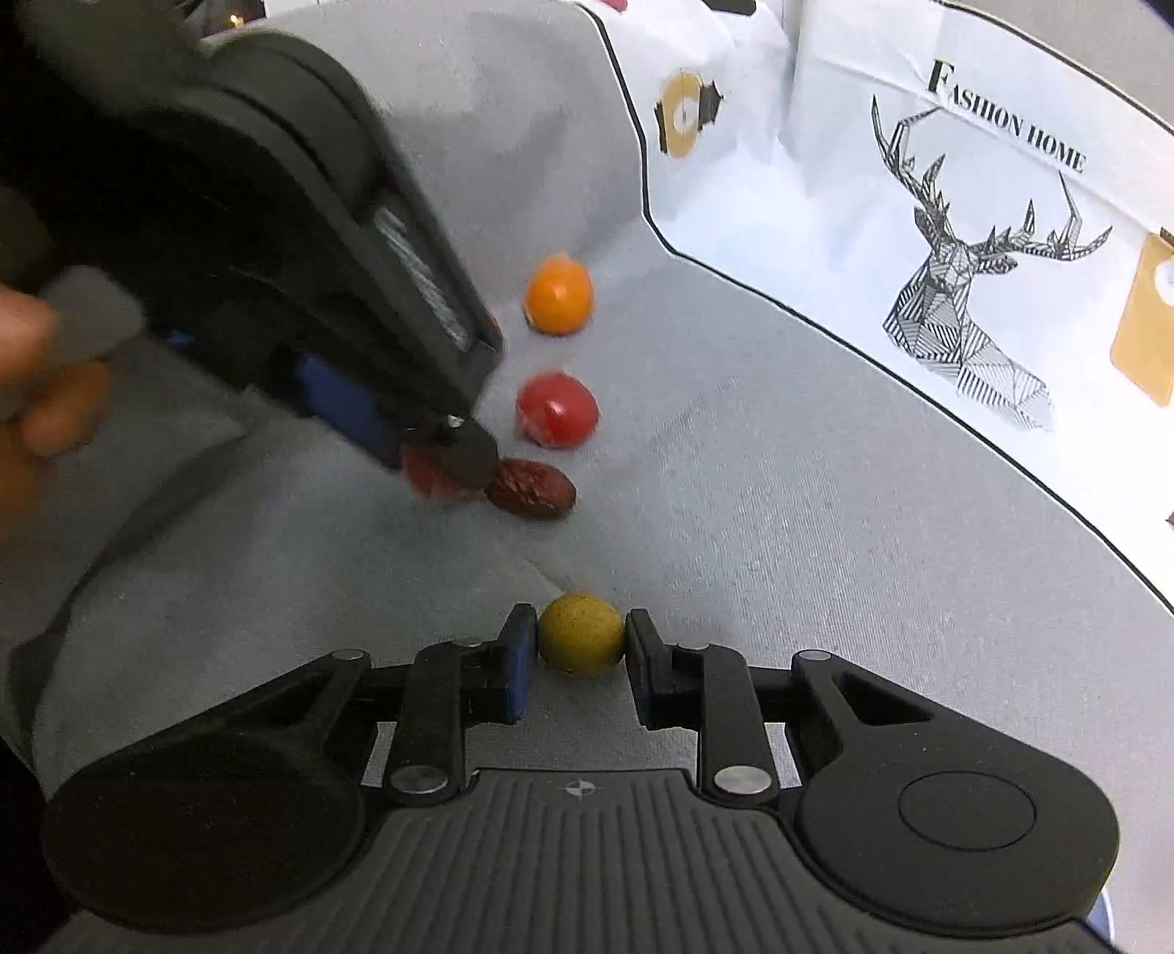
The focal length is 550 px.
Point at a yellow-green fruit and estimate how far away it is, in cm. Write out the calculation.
Position in the image: (580, 633)
Edge pixels: (579, 676), (582, 593)
Size in pixels = √((582 − 579)² + (676 − 593)²) = 83 px
Physical size ≈ 2.1 cm
Depth = focal length × physical size ÷ size in pixels = 550 × 2.1 ÷ 83 = 13.9 cm
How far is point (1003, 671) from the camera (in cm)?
16.5
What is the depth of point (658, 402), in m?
0.24
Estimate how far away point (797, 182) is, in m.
0.33
